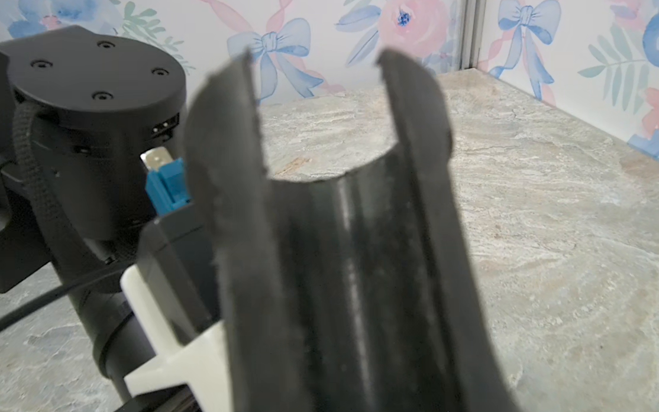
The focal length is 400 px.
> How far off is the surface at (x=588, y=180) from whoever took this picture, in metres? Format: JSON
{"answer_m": 0.414}
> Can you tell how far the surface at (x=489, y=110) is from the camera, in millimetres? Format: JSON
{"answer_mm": 568}
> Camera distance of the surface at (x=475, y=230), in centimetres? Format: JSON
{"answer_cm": 36.8}
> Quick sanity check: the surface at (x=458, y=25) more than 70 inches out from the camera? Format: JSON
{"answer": false}
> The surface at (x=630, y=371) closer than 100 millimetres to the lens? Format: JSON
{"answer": false}
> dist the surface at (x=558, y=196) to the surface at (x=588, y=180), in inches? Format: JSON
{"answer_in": 2.0}
